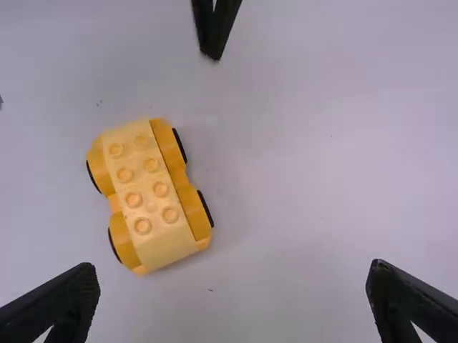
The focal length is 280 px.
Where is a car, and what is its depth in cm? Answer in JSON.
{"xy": [149, 194], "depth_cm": 15.9}
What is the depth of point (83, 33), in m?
0.23
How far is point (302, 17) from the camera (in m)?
0.26
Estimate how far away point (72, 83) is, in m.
0.22
